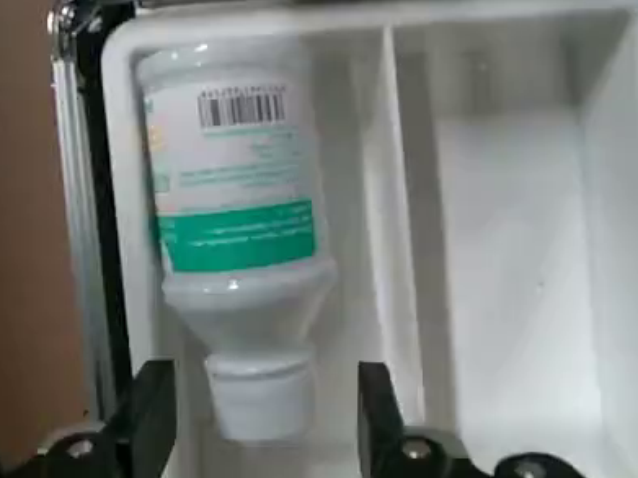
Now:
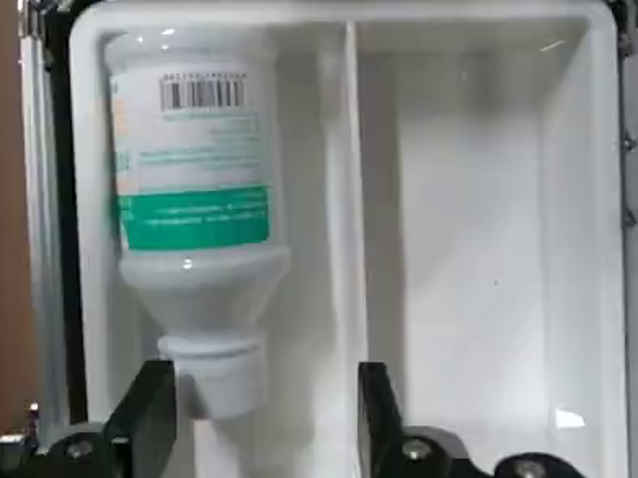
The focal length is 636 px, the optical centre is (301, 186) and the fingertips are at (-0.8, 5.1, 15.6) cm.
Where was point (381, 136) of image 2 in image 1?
[419, 140]
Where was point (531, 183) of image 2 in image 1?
[575, 180]
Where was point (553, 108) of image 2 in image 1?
[598, 102]
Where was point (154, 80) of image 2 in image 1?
[191, 98]
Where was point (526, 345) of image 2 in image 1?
[577, 345]
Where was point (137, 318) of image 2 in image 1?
[182, 340]
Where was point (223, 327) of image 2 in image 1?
[272, 346]
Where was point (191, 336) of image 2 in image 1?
[239, 357]
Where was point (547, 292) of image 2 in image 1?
[596, 291]
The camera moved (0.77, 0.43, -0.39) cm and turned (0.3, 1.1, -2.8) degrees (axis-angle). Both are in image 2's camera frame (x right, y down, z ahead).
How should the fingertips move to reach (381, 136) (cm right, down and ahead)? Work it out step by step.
Match in image 1: (419, 140)
Lens distortion: small
Corrected for the turn = (419, 140) rotated by (-0.3, -1.1, 2.8) degrees = (408, 149)
Disparity in x = 408 - 381 = 27 px
Pixels from centre = 408 - 301 = 107 px
Depth = (focal length × move right - pixels from centre × move ahead) / disparity = (636 × 0.77 - 107 × (-0.39)) / 27 = (489.72 - (-41.73)) / 27 = 531.45 / 27 = 19.7 cm
Right of the camera = (x - centre x) × depth / focal length = (381 - 301) × 19.7 / 636 = 2.5 cm
Down from the camera = (y - centre y) × depth / focal length = (136 - 186) × 19.7 / 636 = -1.5 cm
From the fingertips = (right, down, depth) - fingertips = (2.5, -1.5, 19.7) - (-0.8, 5.1, 15.6) = (3.3, -6.6, 4.1) cm
Would closing now pinch that exact spot? no
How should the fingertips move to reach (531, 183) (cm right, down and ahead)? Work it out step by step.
Match in image 1: (575, 180)
Lens distortion: small
Corrected for the turn = (575, 180) rotated by (-0.3, -1.1, 2.8) degrees = (561, 196)
Disparity in x = 561 - 531 = 30 px
Pixels from centre = 561 - 301 = 260 px
Depth = (focal length × move right - pixels from centre × move ahead) / disparity = (636 × 0.77 - 260 × (-0.39)) / 30 = (489.72 - (-101.4)) / 30 = 591.12 / 30 = 19.7 cm
Right of the camera = (x - centre x) × depth / focal length = (531 - 301) × 19.7 / 636 = 7.1 cm
Down from the camera = (y - centre y) × depth / focal length = (183 - 186) × 19.7 / 636 = -0.1 cm
From the fingertips = (right, down, depth) - fingertips = (7.1, -0.1, 19.7) - (-0.8, 5.1, 15.6) = (7.9, -5.2, 4.1) cm
Would closing now pinch that exact spot? no
